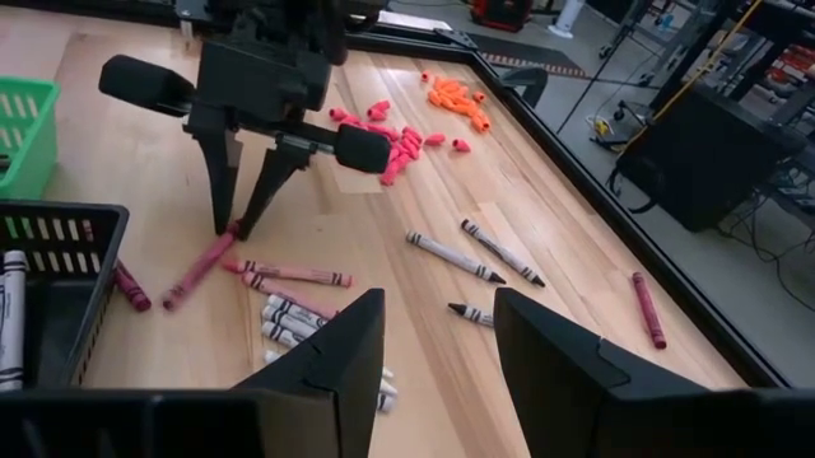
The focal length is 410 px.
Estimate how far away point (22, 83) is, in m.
0.275
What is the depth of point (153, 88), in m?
0.255
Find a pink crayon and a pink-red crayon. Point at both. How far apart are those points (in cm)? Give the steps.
Pink crayon: at (261, 284), depth ≈ 27.8 cm
Pink-red crayon: at (176, 293), depth ≈ 26.0 cm
Offset in the image plane ≈ 4.8 cm
Depth offset = 27.8 − 26.0 = 1.8 cm
Distance = √(offset in the image plane² + depth offset²) = √(4.8² + 1.8²) = 5.1 cm
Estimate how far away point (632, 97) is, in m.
3.432
